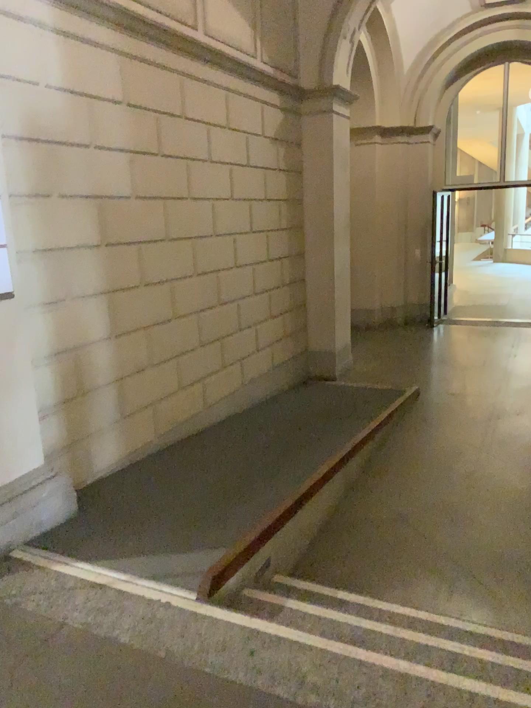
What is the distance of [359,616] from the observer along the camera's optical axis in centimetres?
246

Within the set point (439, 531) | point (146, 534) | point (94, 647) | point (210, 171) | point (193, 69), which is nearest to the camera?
point (94, 647)

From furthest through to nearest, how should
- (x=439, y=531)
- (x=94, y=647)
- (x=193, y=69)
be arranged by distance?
(x=193, y=69) → (x=439, y=531) → (x=94, y=647)

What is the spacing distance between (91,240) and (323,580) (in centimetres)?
229

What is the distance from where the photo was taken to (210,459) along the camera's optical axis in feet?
13.0

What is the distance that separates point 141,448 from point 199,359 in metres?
0.91

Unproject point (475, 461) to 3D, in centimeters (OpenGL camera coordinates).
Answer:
(156, -82, -440)

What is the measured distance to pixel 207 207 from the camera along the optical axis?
4613 mm

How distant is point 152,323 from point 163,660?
7.93 feet

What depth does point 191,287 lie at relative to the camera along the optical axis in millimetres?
4457

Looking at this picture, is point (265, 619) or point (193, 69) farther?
point (193, 69)

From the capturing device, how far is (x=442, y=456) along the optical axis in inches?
178

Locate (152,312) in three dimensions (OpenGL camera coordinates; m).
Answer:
(-0.78, 0.27, -4.03)

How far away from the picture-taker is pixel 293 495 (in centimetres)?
320

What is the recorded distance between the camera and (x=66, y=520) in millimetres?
3018

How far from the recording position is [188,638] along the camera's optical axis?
212 cm

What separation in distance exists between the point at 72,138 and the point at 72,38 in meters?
0.54

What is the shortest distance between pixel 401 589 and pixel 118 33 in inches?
140

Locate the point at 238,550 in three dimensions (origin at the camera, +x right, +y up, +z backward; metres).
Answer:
(-0.13, -0.88, -2.60)

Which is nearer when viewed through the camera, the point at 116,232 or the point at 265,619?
the point at 265,619

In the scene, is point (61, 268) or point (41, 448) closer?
point (41, 448)

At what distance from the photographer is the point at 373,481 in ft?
13.7

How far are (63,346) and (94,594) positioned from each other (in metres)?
1.43
